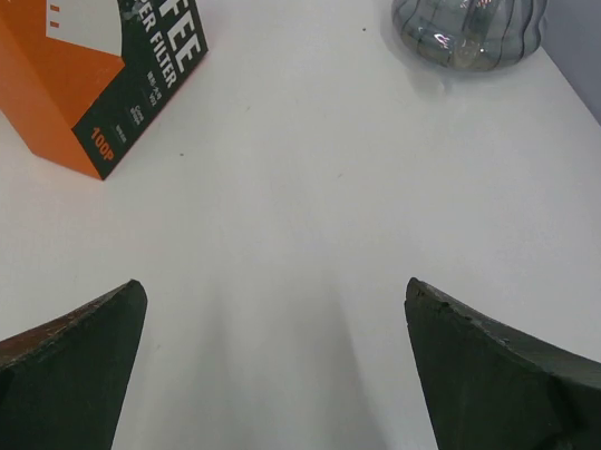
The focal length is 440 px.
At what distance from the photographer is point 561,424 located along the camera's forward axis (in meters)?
0.069

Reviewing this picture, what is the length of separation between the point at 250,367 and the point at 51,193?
0.521 ft

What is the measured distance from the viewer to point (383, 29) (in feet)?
1.151

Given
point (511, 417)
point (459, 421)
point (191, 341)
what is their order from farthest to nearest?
point (191, 341)
point (459, 421)
point (511, 417)

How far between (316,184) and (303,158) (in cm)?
2.1

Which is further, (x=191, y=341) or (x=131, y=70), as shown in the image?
(x=131, y=70)

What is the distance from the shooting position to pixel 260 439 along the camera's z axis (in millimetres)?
185

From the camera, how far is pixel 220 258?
0.765 feet

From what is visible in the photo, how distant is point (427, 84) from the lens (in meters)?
0.316

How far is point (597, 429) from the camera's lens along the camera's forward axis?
0.201 ft

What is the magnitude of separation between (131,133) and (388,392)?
8.18 inches

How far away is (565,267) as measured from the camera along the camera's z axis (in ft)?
0.776

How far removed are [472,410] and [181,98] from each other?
0.268m

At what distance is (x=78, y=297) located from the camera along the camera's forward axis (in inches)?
8.57

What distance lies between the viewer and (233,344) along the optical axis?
0.208 m

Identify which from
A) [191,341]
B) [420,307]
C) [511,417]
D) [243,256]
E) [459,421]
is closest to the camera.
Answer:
[511,417]

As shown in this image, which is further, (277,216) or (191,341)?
(277,216)

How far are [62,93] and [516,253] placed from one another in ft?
0.821

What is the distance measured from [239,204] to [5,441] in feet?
0.621

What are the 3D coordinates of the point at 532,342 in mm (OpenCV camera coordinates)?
(50, 26, 95)

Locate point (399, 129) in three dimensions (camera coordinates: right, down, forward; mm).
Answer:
(65, -62, 290)

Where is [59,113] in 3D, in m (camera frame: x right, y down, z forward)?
(-0.120, -0.056, 0.213)

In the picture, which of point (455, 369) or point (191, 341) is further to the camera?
point (191, 341)
